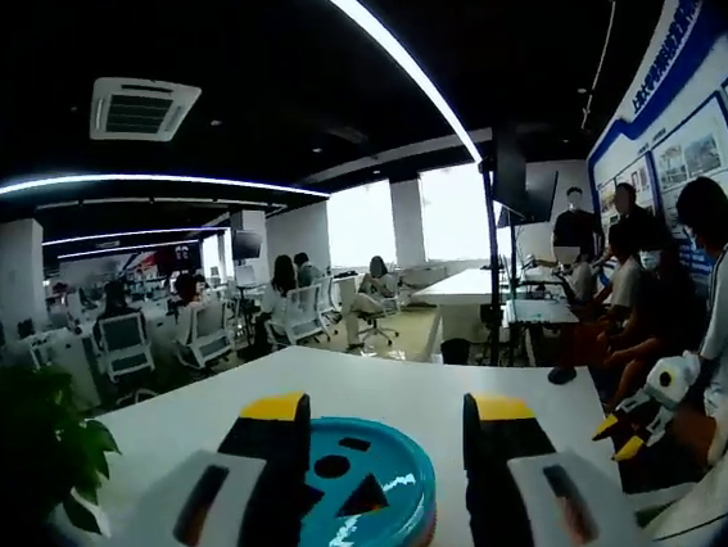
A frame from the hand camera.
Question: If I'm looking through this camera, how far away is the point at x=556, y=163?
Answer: About 3.43 meters.

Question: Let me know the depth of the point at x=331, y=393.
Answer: About 0.72 meters.

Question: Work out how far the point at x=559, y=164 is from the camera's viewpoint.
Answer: About 3.41 meters.

